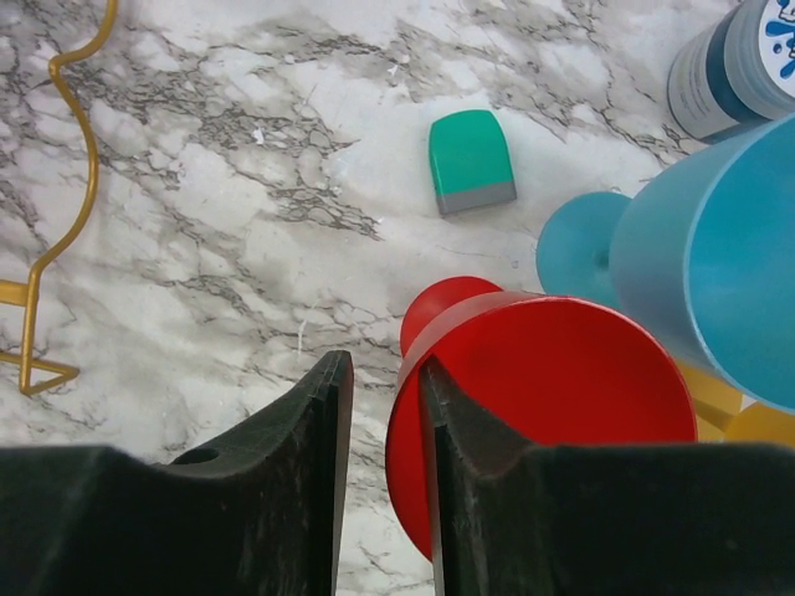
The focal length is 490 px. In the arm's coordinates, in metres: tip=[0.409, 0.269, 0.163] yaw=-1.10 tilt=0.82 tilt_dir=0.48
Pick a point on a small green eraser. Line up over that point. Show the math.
Small green eraser: at (467, 148)
Spot straight below the gripper: (396, 322)
Offset right in the picture ~ 0.041 m
Offset up in the picture ~ 0.096 m
Picture right, in the arm's axes = (cos(yaw), sin(yaw)) = (cos(-1.10), sin(-1.10)) = (0.454, -0.891)
Picture up, in the arm's axes = (-sin(yaw), cos(yaw)) = (0.891, 0.454)
Move = offset right * picture right + offset up * picture up = 0.041 * (0.454, -0.891) + 0.096 * (0.891, 0.454) = (0.104, 0.007) m
New position = tip + move = (0.409, 0.269) + (0.104, 0.007) = (0.513, 0.276) m
Length of the move = sqrt(0.104**2 + 0.007**2) = 0.104 m
Lined up to begin with (within 0.02 m)? 0.104 >= 0.02, so no
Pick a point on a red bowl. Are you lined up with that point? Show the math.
Red bowl: at (562, 366)
Spot straight below the gripper: (396, 322)
Offset right in the picture ~ 0.059 m
Offset up in the picture ~ -0.003 m
Picture right, in the arm's axes = (cos(yaw), sin(yaw)) = (cos(-1.10), sin(-1.10)) = (0.454, -0.891)
Picture up, in the arm's axes = (-sin(yaw), cos(yaw)) = (0.891, 0.454)
Move = offset right * picture right + offset up * picture up = 0.059 * (0.454, -0.891) + (-0.003) * (0.891, 0.454) = (0.024, -0.054) m
New position = tip + move = (0.409, 0.269) + (0.024, -0.054) = (0.433, 0.215) m
Length of the move = sqrt(0.024**2 + (-0.054)**2) = 0.059 m
Lined up (within 0.02 m)? 0.059 >= 0.02, so no
